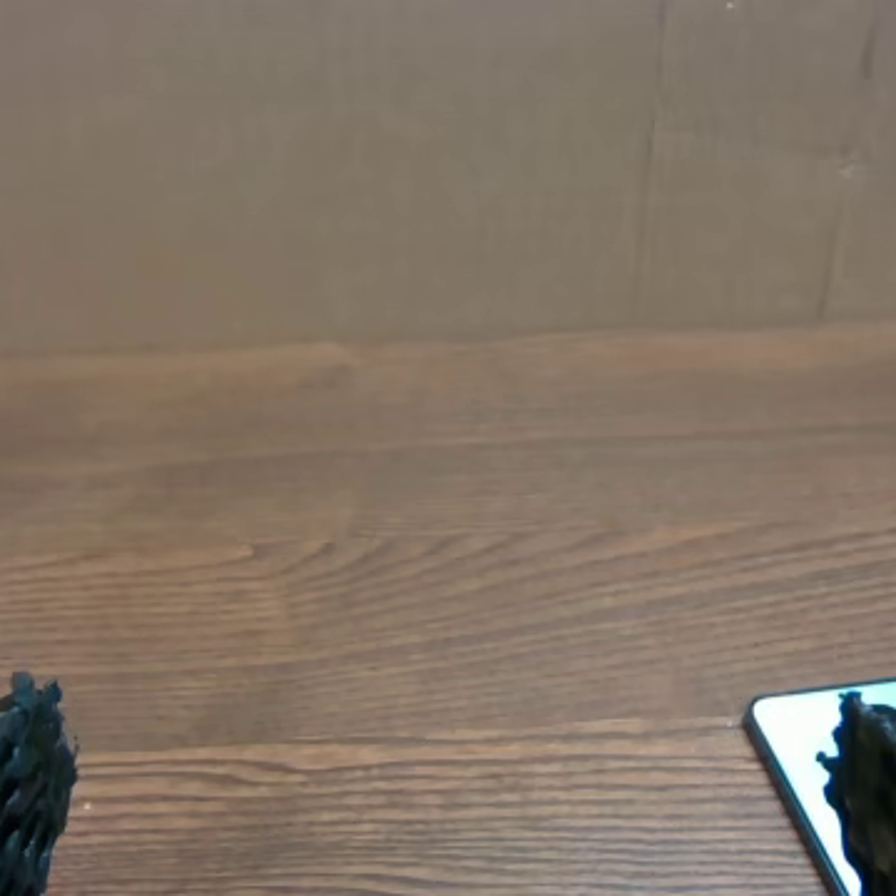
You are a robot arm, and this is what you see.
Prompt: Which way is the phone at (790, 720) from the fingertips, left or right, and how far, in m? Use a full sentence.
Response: With respect to the gripper tips, the lateral displacement of the phone at (790, 720) is 0.121 meters right.

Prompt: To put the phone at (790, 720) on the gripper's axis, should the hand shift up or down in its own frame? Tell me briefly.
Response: The gripper should go down.

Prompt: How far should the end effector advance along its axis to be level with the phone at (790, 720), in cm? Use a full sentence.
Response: Measured along the approach axis, the fingertips are short of the phone at (790, 720) by 14.9 centimeters.

